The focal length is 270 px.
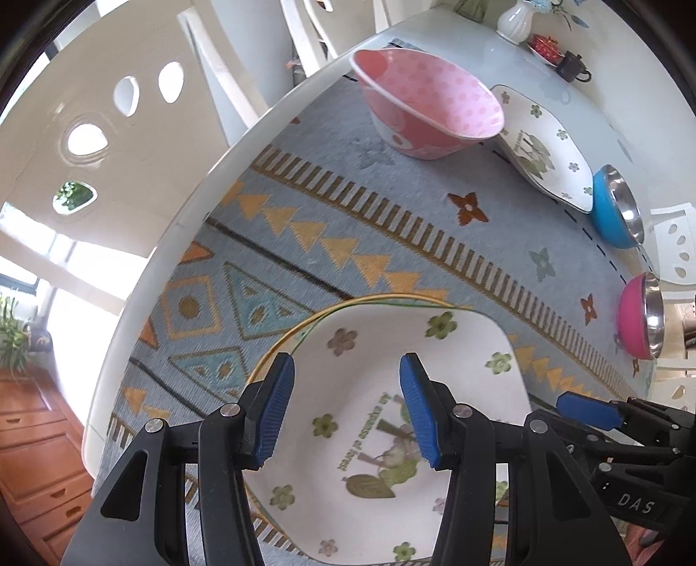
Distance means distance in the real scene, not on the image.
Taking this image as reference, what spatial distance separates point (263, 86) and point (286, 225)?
0.946 meters

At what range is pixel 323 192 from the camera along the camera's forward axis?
0.190 metres

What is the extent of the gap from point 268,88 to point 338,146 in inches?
35.77

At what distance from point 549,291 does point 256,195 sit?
0.887 feet

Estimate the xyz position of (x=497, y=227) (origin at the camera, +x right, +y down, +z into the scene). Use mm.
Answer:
(136, -53, 208)

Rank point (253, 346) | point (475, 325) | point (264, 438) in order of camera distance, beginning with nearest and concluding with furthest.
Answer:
point (264, 438) < point (475, 325) < point (253, 346)

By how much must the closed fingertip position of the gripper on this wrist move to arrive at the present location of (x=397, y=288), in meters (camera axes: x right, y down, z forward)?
(0.037, -0.034, 0.051)

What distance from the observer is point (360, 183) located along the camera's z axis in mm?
196

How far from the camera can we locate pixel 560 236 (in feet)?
0.728

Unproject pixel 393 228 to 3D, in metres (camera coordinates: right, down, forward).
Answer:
(0.036, -0.043, 0.191)

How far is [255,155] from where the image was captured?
0.624ft

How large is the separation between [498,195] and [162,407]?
33.3 centimetres

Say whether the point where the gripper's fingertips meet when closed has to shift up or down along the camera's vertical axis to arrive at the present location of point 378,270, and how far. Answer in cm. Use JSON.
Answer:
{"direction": "up", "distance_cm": 4.6}

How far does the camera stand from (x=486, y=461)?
5.0cm

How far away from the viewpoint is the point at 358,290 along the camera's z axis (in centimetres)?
17.7

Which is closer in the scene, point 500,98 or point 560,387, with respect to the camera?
point 560,387

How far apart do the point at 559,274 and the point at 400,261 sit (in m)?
0.180

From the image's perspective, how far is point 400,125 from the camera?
0.539 ft

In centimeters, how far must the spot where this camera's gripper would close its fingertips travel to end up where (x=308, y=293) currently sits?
5.7

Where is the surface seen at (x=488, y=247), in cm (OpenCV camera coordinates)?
(12.1, -3.4, 20.1)

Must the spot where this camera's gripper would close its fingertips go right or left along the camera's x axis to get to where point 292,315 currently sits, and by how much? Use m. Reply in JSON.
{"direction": "left", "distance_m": 0.033}

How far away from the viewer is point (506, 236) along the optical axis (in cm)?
20.8

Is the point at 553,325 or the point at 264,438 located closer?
the point at 264,438

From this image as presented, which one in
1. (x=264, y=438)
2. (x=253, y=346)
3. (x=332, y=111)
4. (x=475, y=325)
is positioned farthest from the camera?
(x=332, y=111)

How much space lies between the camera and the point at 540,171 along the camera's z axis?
23.4 centimetres

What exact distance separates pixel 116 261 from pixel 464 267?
0.352m
